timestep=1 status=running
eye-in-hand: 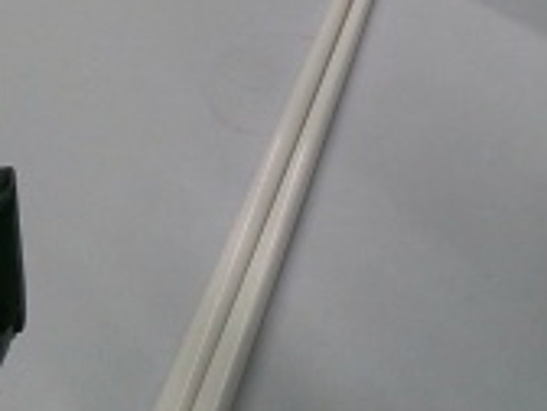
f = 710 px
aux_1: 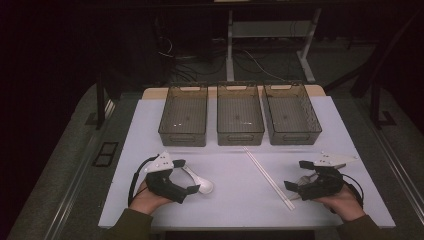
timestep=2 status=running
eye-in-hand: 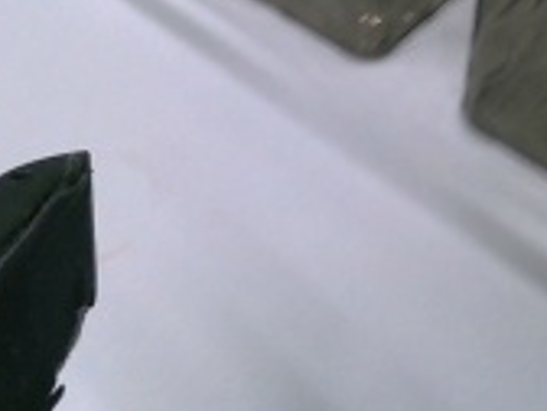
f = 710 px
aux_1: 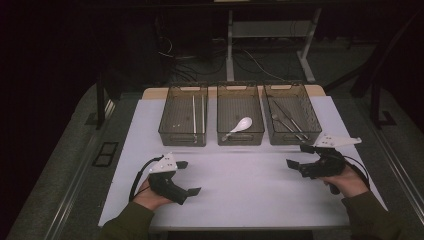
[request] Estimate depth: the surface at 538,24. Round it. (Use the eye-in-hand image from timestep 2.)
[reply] approximately 16 centimeters
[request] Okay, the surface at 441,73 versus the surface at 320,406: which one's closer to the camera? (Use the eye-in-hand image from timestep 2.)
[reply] the surface at 320,406
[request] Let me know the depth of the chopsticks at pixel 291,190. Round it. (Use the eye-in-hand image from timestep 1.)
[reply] approximately 18 centimeters
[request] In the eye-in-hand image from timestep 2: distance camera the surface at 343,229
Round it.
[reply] approximately 19 centimeters
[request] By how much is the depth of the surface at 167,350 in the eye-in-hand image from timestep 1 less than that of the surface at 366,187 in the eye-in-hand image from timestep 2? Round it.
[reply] 4 centimeters
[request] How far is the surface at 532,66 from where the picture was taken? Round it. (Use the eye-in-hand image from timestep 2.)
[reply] approximately 18 centimeters
